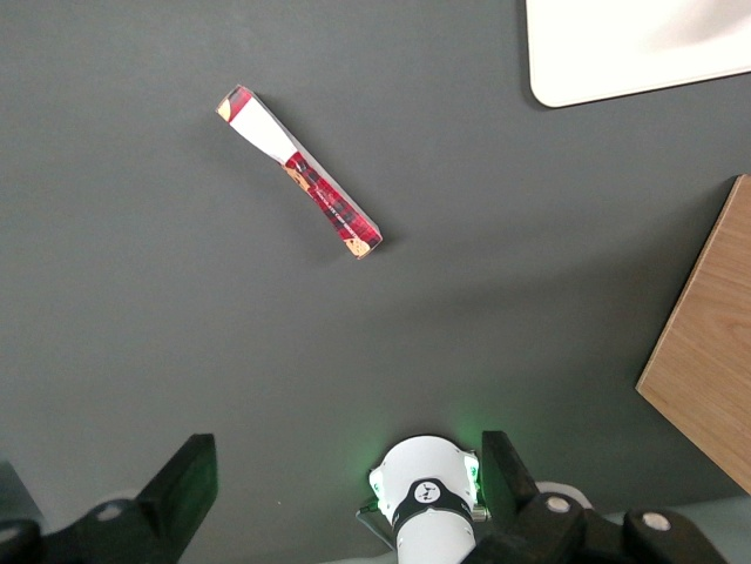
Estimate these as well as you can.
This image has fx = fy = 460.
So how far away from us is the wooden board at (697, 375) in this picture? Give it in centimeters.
63.0 centimetres.

